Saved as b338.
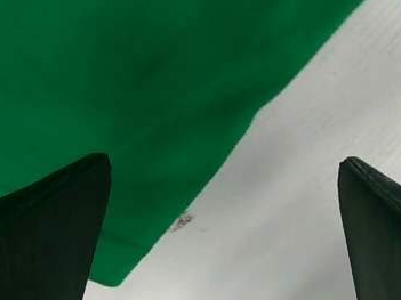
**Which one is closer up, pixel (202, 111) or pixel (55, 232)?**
pixel (55, 232)

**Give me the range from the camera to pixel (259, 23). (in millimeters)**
approximately 157 mm

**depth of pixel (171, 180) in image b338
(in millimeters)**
approximately 191 mm

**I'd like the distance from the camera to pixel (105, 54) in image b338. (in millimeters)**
approximately 157 mm

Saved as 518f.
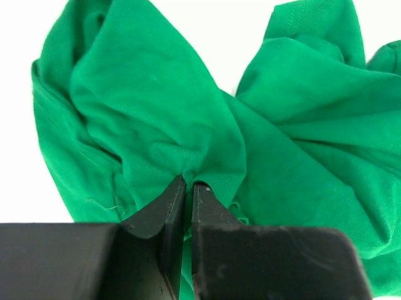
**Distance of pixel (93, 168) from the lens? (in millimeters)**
approximately 168 mm

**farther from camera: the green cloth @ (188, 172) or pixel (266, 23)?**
pixel (266, 23)

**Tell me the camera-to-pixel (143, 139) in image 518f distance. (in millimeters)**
approximately 158 mm

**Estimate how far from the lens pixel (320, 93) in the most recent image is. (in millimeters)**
approximately 165 mm

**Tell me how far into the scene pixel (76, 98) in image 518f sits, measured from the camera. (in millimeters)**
approximately 161 mm

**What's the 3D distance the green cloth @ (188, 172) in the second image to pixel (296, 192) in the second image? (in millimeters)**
approximately 66 mm

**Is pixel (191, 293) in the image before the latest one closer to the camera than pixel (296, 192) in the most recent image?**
no

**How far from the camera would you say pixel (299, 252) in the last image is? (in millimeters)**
approximately 31 mm

